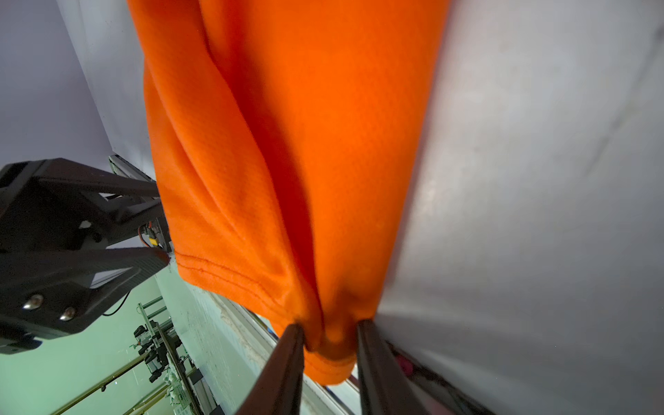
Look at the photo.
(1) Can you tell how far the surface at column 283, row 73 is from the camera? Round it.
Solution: 0.06 m
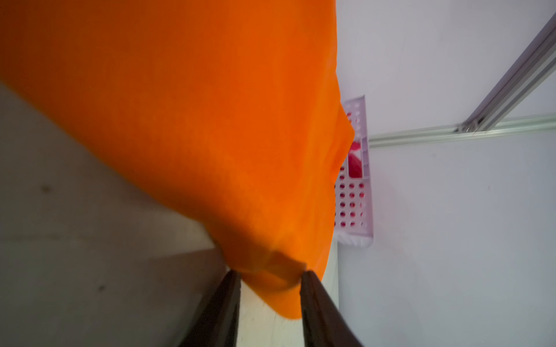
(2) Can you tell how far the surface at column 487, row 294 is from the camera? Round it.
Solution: 0.45 m
